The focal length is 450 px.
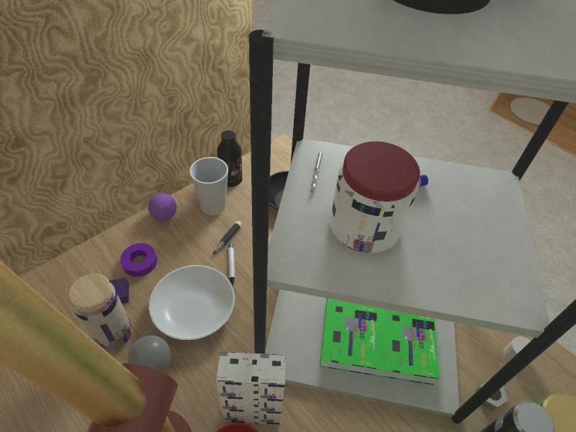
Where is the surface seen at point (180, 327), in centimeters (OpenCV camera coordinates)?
(-18.8, 19.6, 78.6)

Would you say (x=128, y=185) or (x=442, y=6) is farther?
(x=128, y=185)

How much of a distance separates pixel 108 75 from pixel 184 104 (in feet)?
0.68

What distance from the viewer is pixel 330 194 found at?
0.60 m

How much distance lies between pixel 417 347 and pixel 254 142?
0.54 m

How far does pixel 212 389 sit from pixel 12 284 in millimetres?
448

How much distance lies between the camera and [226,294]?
82.1cm

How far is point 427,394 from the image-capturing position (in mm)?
724

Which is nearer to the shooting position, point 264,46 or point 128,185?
point 264,46

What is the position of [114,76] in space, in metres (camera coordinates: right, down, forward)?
(-0.340, -0.273, 0.879)

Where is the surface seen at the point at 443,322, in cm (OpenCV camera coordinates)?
(28.1, 19.1, 80.9)

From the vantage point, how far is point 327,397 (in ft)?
2.39

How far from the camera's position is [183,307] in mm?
814

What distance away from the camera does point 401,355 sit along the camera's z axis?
73.7cm

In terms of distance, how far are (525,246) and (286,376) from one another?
1.344 ft

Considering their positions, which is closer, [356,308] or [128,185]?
[356,308]

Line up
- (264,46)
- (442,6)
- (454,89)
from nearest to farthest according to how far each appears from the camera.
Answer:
(264,46), (442,6), (454,89)

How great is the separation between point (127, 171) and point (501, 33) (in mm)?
906

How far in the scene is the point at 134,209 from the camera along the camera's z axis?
44.82 inches

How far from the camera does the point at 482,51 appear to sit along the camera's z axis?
0.29 meters

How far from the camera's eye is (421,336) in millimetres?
760

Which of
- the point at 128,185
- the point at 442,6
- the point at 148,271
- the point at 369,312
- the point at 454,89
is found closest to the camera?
the point at 442,6

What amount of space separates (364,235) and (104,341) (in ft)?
1.57
